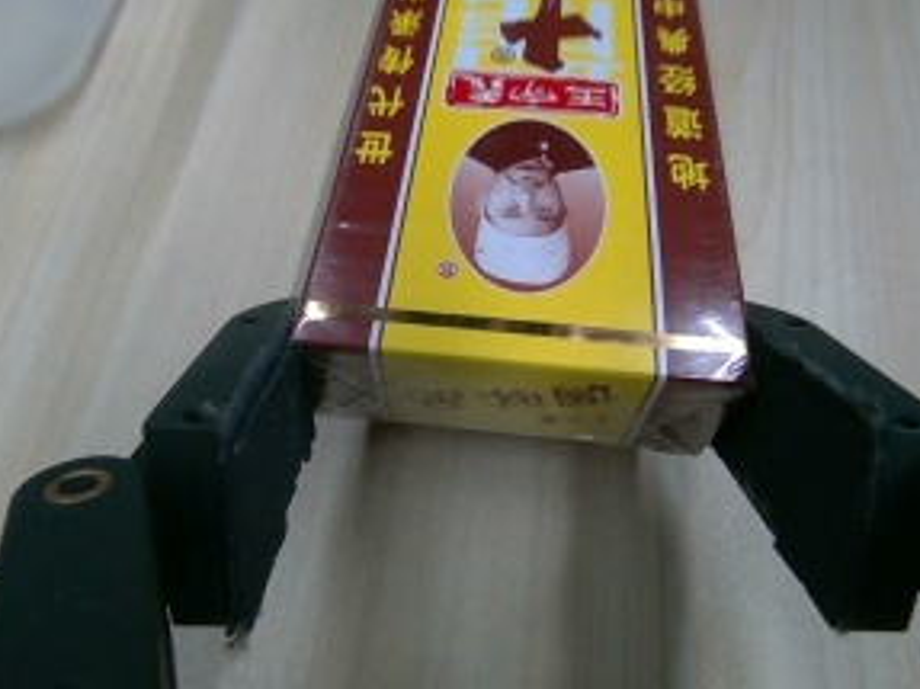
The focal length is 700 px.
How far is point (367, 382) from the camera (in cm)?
8.5
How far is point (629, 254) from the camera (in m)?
0.08
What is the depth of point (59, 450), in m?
0.12
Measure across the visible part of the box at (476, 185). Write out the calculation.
Physical size ~ 5.0 cm
Endpoints: (334, 185), (722, 185)
Size in the image = 722 - 334 = 388 px
